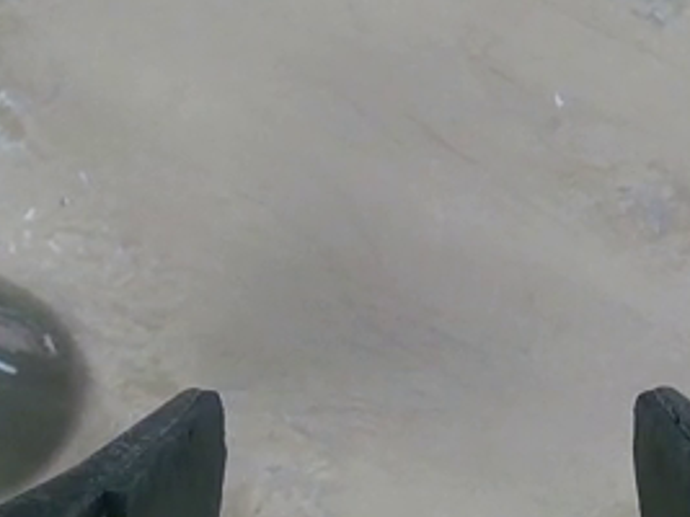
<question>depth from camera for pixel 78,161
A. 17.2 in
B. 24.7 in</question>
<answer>A.</answer>
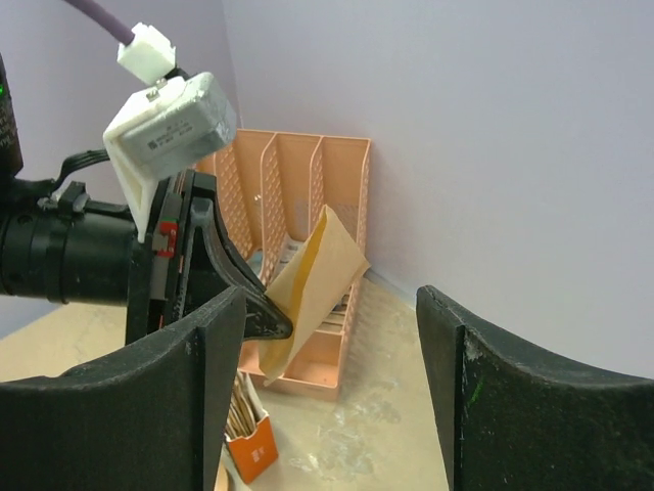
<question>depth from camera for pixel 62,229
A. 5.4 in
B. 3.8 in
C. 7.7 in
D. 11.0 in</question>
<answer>C.</answer>
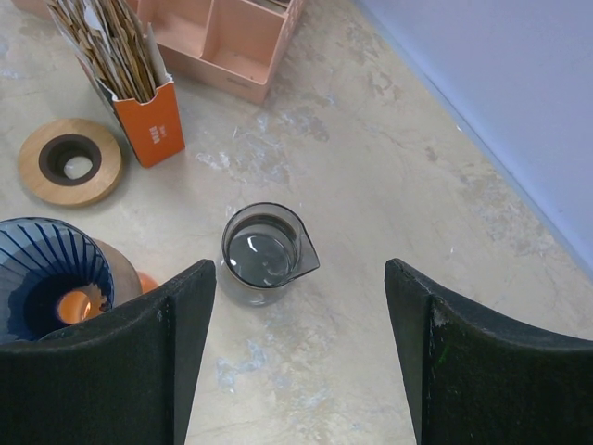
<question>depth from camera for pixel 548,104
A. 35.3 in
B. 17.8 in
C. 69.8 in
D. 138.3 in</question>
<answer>B.</answer>
